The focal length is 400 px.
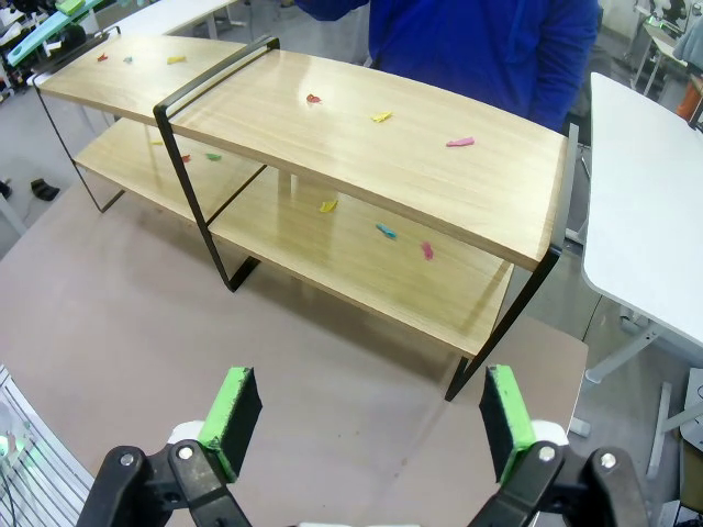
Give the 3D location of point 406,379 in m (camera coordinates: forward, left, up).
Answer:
(0.571, -0.082, -0.160)

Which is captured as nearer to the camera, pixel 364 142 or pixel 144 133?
pixel 364 142

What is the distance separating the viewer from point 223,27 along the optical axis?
10.468ft

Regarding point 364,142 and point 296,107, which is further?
point 296,107

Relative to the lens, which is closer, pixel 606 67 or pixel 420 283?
pixel 420 283

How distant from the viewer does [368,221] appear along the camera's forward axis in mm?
533

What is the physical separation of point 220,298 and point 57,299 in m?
0.365

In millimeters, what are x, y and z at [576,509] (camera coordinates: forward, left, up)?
(78, -59, -62)

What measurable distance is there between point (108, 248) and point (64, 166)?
87.27 inches

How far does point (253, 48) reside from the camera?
44.5 cm

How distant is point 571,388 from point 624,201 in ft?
1.771

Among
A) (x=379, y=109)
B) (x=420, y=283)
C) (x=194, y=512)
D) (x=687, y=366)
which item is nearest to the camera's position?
(x=194, y=512)

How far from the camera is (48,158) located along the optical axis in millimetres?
2252

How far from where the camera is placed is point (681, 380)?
1.301 meters

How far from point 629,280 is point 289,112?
0.717 meters

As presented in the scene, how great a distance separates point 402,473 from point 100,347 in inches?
21.12

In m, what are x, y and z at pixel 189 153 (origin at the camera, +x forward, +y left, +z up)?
(0.628, 0.282, 0.205)

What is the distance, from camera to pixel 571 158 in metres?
0.339

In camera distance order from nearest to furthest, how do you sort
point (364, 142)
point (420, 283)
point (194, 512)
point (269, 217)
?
1. point (194, 512)
2. point (364, 142)
3. point (420, 283)
4. point (269, 217)

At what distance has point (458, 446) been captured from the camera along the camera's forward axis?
0.512m

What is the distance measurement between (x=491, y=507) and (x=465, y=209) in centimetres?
26.3

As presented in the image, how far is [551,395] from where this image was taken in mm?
549

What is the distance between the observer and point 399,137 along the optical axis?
0.357 m
